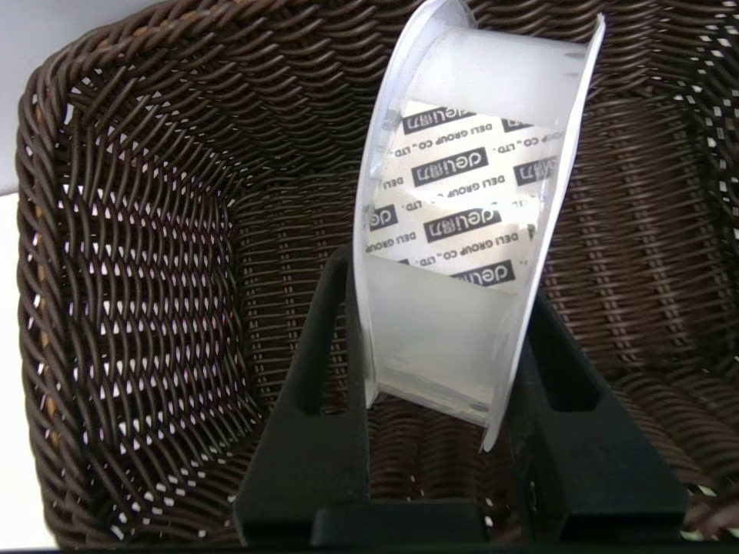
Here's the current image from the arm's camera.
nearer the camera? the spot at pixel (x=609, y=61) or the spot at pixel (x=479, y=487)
spot at pixel (x=479, y=487)

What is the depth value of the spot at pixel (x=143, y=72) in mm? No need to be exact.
198

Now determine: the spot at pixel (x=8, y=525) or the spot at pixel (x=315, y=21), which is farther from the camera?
spot at pixel (x=8, y=525)

